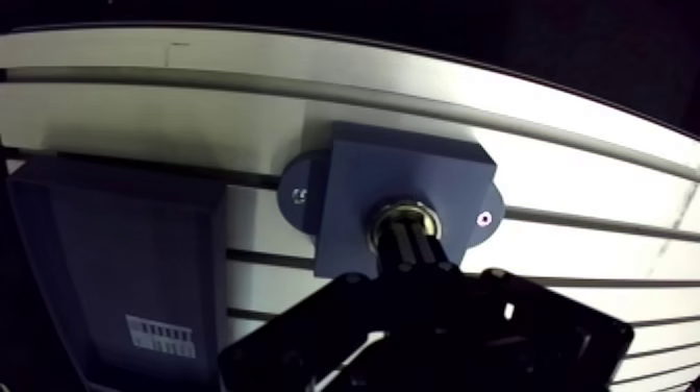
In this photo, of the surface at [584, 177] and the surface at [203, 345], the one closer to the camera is the surface at [584, 177].
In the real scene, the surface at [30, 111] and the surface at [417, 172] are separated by 21.2 centimeters, point to point.
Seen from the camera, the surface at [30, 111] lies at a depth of 17.4 centimeters.
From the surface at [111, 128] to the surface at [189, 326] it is 14.0 centimeters.
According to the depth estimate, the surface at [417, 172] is 17.1 centimeters from the camera.
